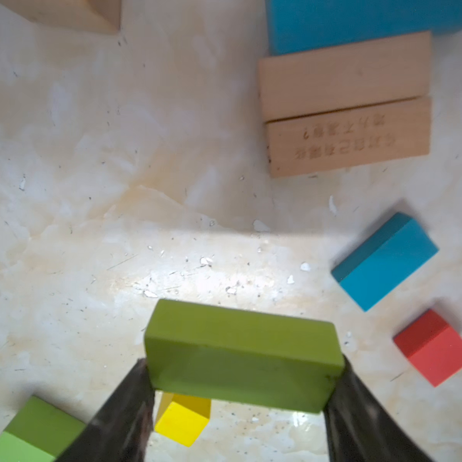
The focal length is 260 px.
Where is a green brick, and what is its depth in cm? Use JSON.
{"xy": [219, 353], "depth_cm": 7.8}
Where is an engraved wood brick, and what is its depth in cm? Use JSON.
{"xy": [383, 132], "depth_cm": 12.0}
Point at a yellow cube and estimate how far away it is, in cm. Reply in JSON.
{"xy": [183, 414], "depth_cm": 14.9}
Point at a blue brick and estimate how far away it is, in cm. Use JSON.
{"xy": [399, 247], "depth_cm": 13.6}
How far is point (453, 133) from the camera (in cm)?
13.4
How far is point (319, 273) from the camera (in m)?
0.153
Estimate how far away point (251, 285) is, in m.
0.156
